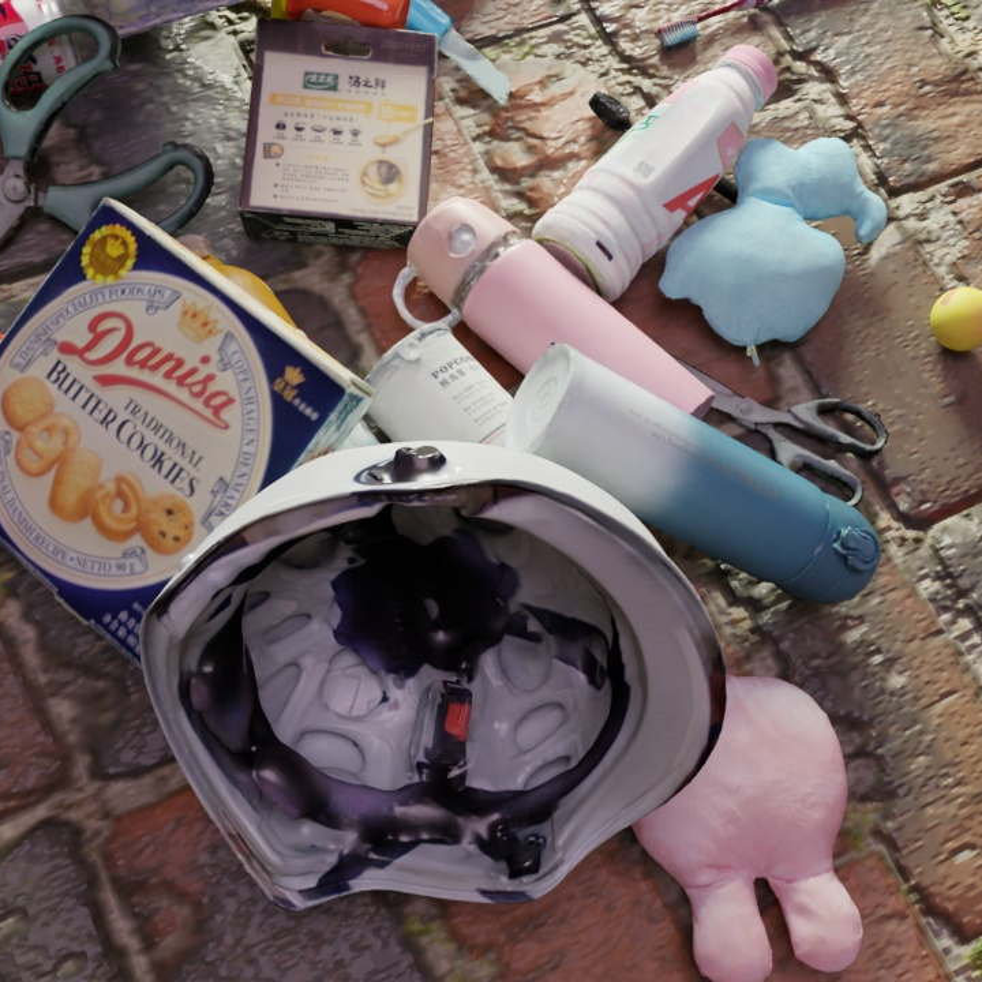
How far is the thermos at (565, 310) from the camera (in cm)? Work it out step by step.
Edges: (437, 204), (701, 417)
Real size parallel to the image plane ≈ 20.2 cm
Size in the image = √((701 − 437)² + (417 − 204)²) = 339 px
Focal length ≈ 1250 px
Distance from the camera = focal length × real size / size in the image = 1250 × 20.2 / 339 = 74.5 cm
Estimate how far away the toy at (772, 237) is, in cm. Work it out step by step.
Edges: (847, 143), (711, 327)
Real size parallel to the image plane ≈ 14.5 cm
Size in the image = √((847 − 711)² + (327 − 143)²) = 229 px
Distance from the camera = focal length × real size / size in the image = 1250 × 14.5 / 229 = 79.1 cm
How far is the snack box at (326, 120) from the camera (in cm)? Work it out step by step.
Edges: (338, 23), (338, 246)
Real size parallel to the image plane ≈ 13.8 cm
Size in the image = 246 − 23 = 223 px
Distance from the camera = focal length × real size / size in the image = 1250 × 13.8 / 223 = 77.4 cm
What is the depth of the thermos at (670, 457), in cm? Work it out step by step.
Edges: (520, 385), (869, 580)
Real size parallel to the image plane ≈ 21.6 cm
Size in the image = √((869 − 520)² + (580 − 385)²) = 400 px
Distance from the camera = focal length × real size / size in the image = 1250 × 21.6 / 400 = 67.5 cm
